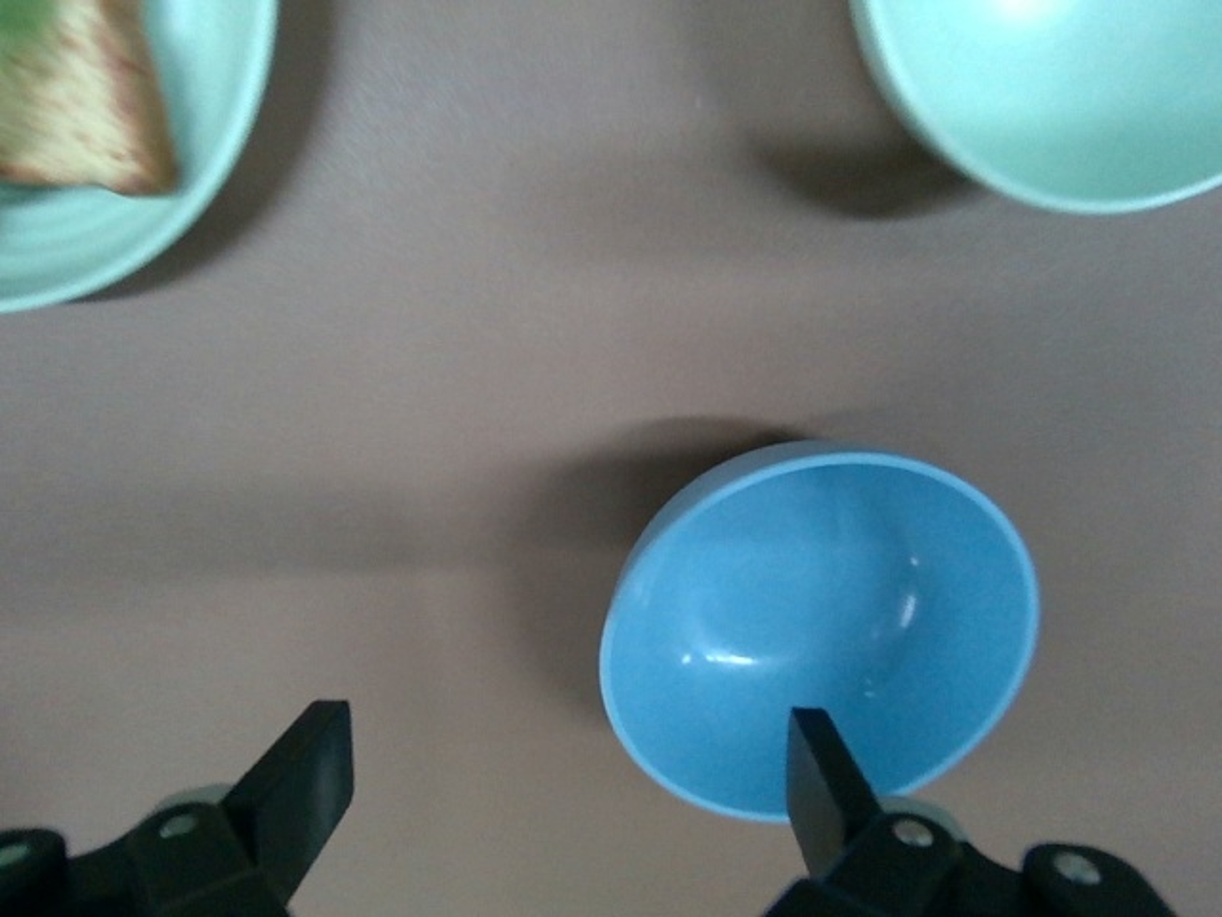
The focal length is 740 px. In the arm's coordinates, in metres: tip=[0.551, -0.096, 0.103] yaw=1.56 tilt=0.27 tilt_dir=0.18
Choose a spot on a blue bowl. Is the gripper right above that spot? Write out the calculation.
Blue bowl: at (823, 619)
Going straight down, the gripper lands at: (571, 533)
Error right in the picture ≈ 0.092 m
Error up in the picture ≈ -0.035 m
Picture right, in the arm's axes = (cos(yaw), sin(yaw)) = (cos(1.56), sin(1.56)) = (0.011, 1.000)
Picture up, in the arm's axes = (-sin(yaw), cos(yaw)) = (-1.000, 0.011)
Move = error right * picture right + error up * picture up = 0.092 * (0.011, 1.000) + (-0.035) * (-1.000, 0.011) = (0.036, 0.092) m
Target = tip + move = (0.551, -0.096) + (0.036, 0.092) = (0.587, -0.004) m
Distance to move = sqrt(0.036^2 + 0.092^2) = 0.099 m
Lined up (within 0.02 m)? 0.099 >= 0.02, so no
